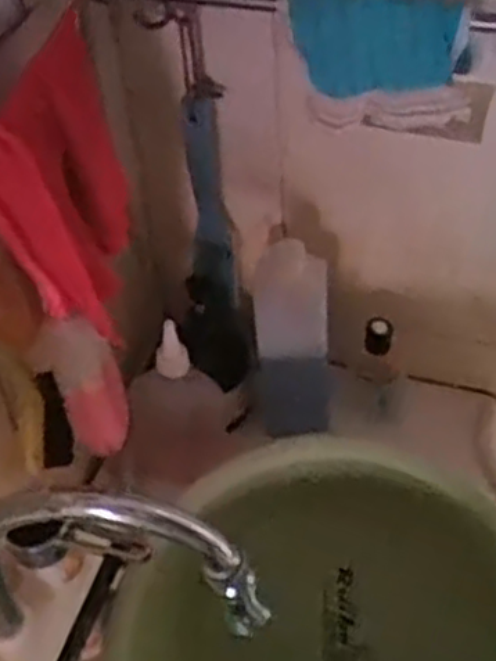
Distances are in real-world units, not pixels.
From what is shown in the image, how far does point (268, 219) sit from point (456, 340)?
0.673 feet

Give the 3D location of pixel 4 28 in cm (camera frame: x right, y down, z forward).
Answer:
(-15.0, -18.7, 54.9)

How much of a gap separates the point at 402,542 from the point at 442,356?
0.18 meters

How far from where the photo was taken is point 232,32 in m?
0.62

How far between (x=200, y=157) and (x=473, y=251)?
238 millimetres

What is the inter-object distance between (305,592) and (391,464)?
0.19 m

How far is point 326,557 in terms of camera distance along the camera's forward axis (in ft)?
2.48

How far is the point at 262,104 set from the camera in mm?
676

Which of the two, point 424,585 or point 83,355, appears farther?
point 424,585

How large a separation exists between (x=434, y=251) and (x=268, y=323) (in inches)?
6.03

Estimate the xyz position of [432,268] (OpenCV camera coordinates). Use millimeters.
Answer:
(159, -54, 753)

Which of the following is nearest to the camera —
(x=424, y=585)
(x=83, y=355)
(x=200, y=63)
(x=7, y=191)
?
(x=7, y=191)

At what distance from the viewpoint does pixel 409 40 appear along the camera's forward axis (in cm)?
51.4

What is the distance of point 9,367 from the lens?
608 mm

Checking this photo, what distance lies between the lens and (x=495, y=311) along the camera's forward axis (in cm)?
76.8

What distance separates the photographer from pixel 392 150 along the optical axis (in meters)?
0.67

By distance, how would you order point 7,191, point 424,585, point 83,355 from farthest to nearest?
point 424,585
point 83,355
point 7,191

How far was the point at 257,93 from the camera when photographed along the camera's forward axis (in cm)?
66.7

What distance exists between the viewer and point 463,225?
2.323 ft

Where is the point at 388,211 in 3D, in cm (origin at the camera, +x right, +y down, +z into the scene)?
(11.5, -9.8, 72.1)

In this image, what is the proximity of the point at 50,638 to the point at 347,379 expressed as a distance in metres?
0.36

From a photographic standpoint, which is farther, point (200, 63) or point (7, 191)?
point (200, 63)

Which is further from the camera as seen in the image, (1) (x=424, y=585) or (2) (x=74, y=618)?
(1) (x=424, y=585)
